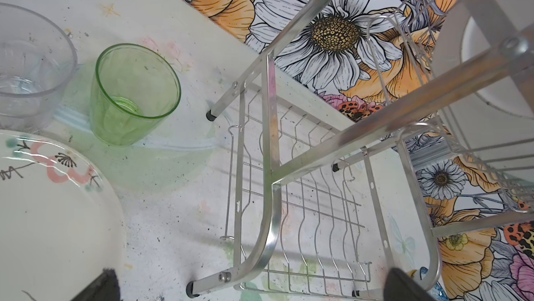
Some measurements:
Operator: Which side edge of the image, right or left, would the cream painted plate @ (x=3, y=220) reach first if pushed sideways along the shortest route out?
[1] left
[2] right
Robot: 1
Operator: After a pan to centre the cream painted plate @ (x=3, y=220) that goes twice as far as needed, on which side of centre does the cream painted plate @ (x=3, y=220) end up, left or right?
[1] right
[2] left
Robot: 1
